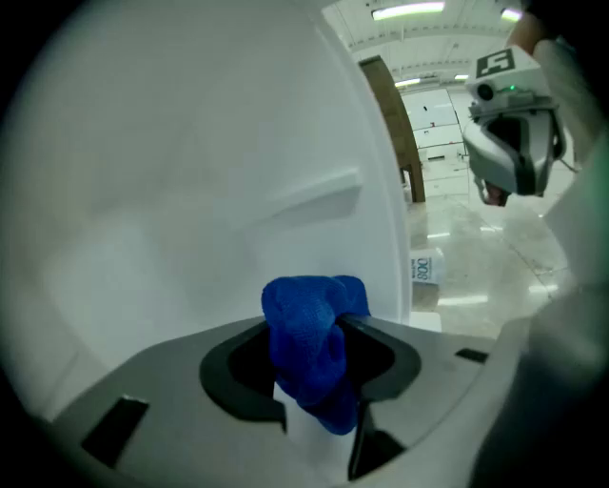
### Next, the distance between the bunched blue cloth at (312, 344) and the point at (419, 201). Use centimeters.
approximately 81 cm

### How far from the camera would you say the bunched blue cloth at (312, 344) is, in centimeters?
approximately 6 cm

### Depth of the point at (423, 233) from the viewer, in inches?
approximately 14 in

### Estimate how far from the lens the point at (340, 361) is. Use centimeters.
approximately 7 cm

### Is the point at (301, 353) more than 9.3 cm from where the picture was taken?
no

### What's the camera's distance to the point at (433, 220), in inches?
approximately 16 in

